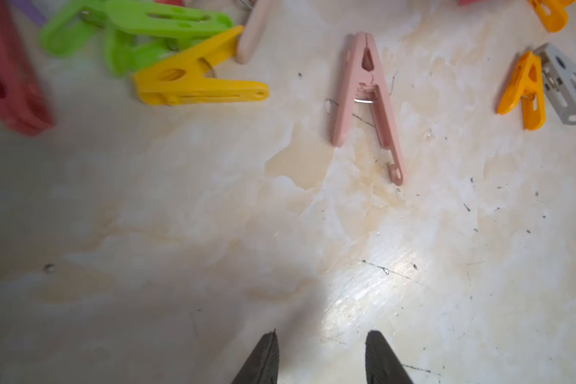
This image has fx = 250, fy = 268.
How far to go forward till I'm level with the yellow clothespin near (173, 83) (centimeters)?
5.7 centimeters

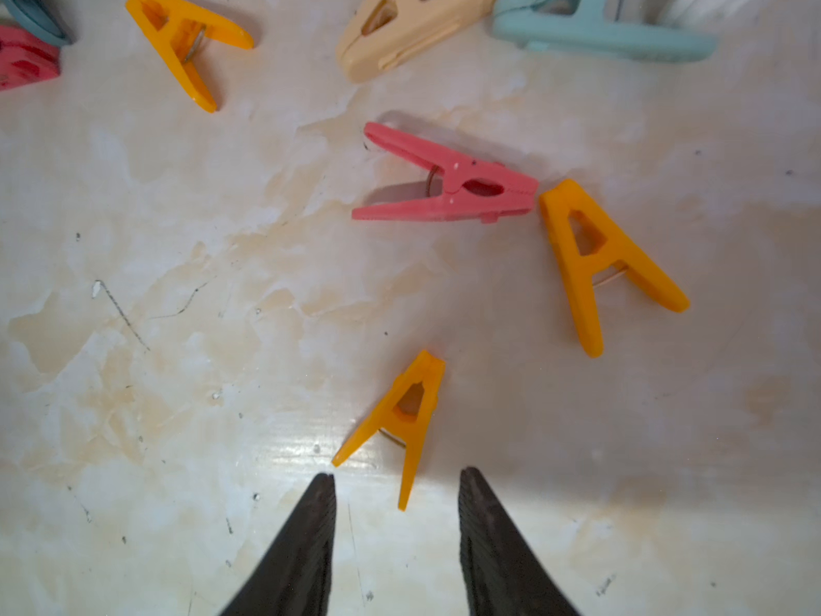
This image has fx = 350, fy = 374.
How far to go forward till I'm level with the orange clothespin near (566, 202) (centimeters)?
4.6 centimeters

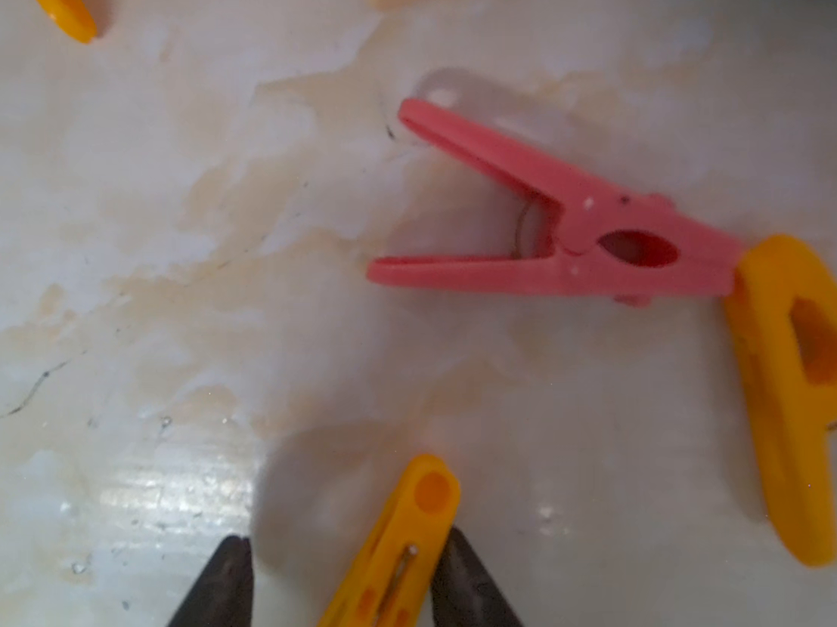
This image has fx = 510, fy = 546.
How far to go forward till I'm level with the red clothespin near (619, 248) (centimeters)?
1.6 centimeters

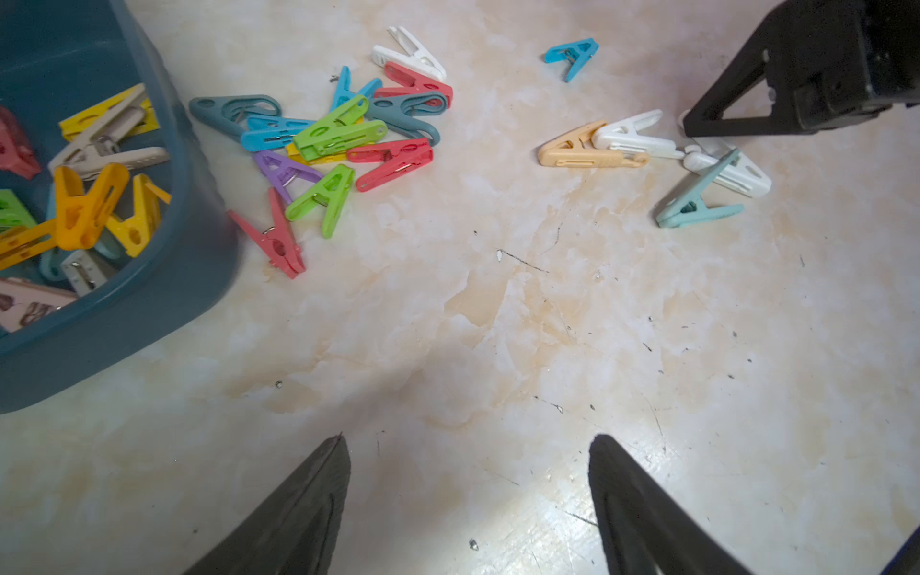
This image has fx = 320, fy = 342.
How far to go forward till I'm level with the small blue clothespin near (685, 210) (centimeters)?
16.0 centimeters

